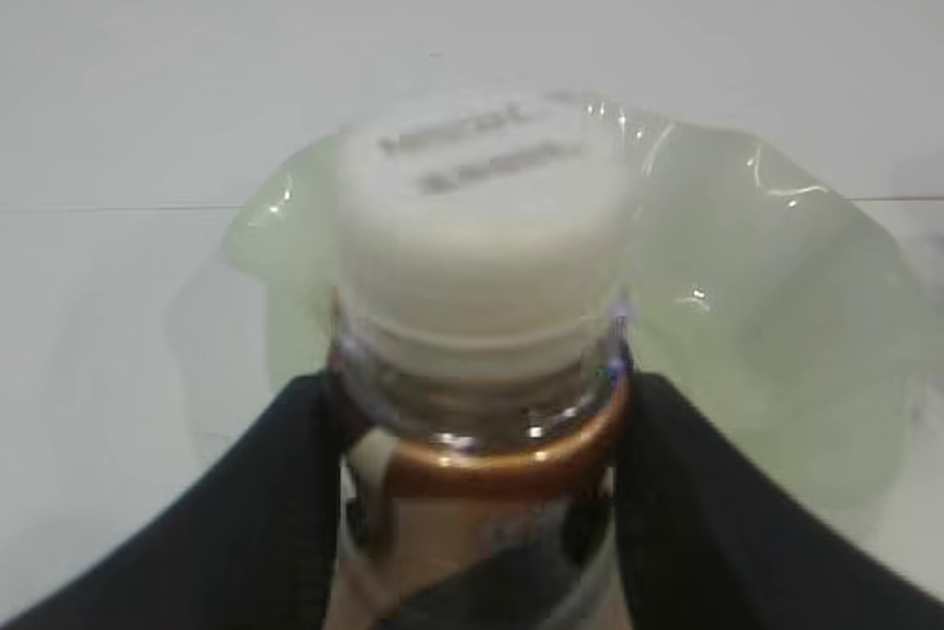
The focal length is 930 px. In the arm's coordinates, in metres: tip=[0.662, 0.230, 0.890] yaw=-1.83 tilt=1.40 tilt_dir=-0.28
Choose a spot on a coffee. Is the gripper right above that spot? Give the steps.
Coffee: pixel (483, 226)
Spot straight below the gripper: (479, 440)
Gap right in the picture: about -0.006 m
Gap up in the picture: about -0.017 m (measured in the arm's xy plane; from this camera angle, the point appears above the landing spot)
Picture right, in the arm's axes = (cos(yaw), sin(yaw)) = (cos(-1.83), sin(-1.83)) = (-0.256, -0.967)
Picture up, in the arm's axes = (-sin(yaw), cos(yaw)) = (0.967, -0.256)
Move = gap right * picture right + gap up * picture up = -0.006 * (-0.256, -0.967) + (-0.017) * (0.967, -0.256) = (-0.015, 0.010) m
Goal = tip + move = (0.662, 0.230) + (-0.015, 0.010) = (0.647, 0.240) m
Distance to move = sqrt((-0.015)^2 + 0.010^2) = 0.018 m
Lined up (within 0.02 m)? 0.018 < 0.02, so yes
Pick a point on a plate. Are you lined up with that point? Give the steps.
Plate: pixel (801, 197)
Spot straight below the gripper: (479, 440)
Gap right in the picture: about 0.130 m
Gap up in the picture: about 0.204 m
Picture right, in the arm's axes = (cos(yaw), sin(yaw)) = (cos(-1.83), sin(-1.83)) = (-0.256, -0.967)
Picture up, in the arm's axes = (-sin(yaw), cos(yaw)) = (0.967, -0.256)
Move = gap right * picture right + gap up * picture up = 0.130 * (-0.256, -0.967) + 0.204 * (0.967, -0.256) = (0.164, -0.178) m
Goal = tip + move = (0.662, 0.230) + (0.164, -0.178) = (0.826, 0.052) m
Distance to move = sqrt(0.164^2 + (-0.178)^2) = 0.242 m
Lined up (within 0.02 m)? 0.242 >= 0.02, so no
